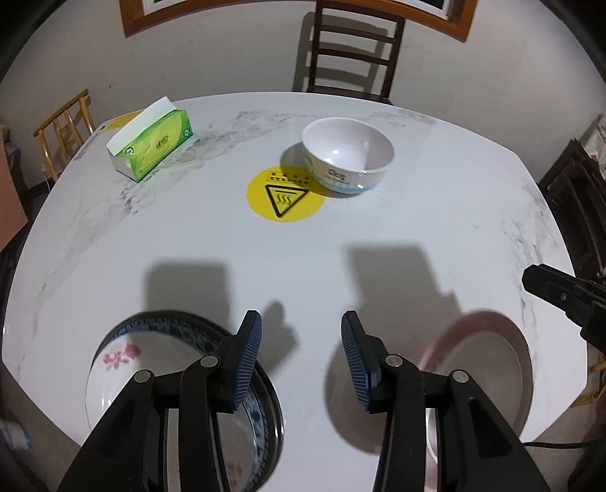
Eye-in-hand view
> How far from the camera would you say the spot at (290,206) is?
approximately 0.273 m
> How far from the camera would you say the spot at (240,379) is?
approximately 0.073 m
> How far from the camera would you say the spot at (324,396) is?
approximately 0.180 m
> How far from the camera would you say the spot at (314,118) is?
approximately 0.375 m
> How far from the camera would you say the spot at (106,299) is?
approximately 0.204 m
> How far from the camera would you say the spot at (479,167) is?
approximately 0.360 m
